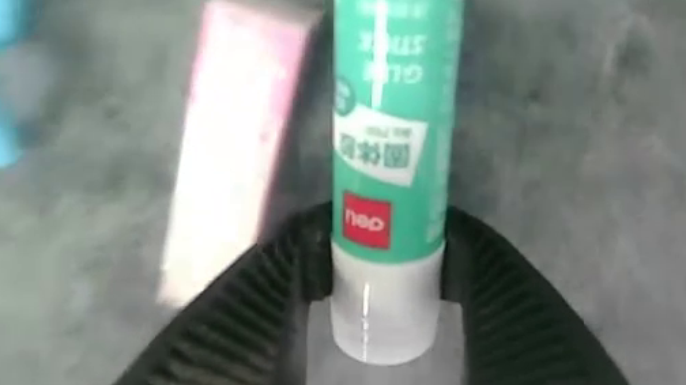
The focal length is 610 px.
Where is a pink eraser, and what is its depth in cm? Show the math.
Position in the image: (233, 142)
Edges: (181, 147), (276, 168)
Size in pixels = sqrt((276 - 181)^2 + (168 - 147)^2) = 97 px
Actual size ≈ 1.7 cm
Distance = focal length * actual size / size in pixels = 610 * 1.7 / 97 = 10.7 cm
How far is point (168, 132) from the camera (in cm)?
12.4
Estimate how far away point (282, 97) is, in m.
0.106
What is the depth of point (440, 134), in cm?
10.3
